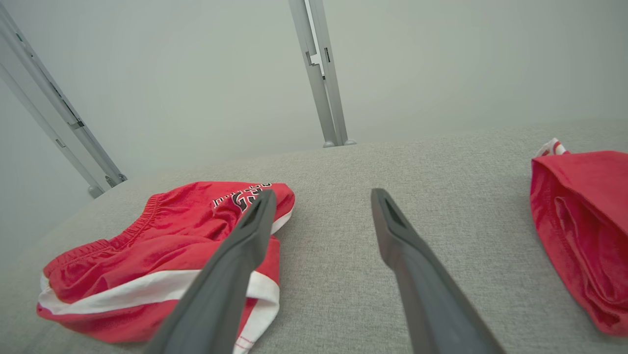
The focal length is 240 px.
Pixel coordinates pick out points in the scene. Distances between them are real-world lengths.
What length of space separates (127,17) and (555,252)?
1.052m

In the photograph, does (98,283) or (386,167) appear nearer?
(98,283)

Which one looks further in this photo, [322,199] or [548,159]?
[322,199]

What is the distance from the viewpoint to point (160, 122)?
891 mm

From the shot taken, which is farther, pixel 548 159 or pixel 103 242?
pixel 103 242

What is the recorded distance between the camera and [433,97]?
62.1 cm

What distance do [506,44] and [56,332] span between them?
0.892m

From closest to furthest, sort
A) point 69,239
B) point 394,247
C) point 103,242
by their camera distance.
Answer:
point 394,247, point 103,242, point 69,239

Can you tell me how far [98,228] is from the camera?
400 mm

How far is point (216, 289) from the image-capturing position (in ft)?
0.209

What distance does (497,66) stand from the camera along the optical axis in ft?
1.801

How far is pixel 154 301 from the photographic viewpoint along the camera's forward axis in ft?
0.649

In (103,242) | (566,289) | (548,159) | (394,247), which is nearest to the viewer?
(394,247)

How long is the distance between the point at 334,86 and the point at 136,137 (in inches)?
32.57

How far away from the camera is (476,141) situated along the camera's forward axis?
33.9 cm

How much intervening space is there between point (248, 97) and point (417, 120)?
50.5 centimetres

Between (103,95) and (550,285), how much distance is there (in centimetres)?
125.5

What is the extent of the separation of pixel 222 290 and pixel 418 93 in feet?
2.228

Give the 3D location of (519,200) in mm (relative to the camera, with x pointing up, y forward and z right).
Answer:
(-24, 228, 198)

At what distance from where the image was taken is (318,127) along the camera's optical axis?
75.4 centimetres

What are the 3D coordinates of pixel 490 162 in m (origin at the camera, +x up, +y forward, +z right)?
(0.015, 0.287, 0.213)

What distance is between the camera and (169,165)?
3.288 ft

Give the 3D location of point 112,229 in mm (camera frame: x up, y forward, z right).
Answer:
(-87, 382, -324)
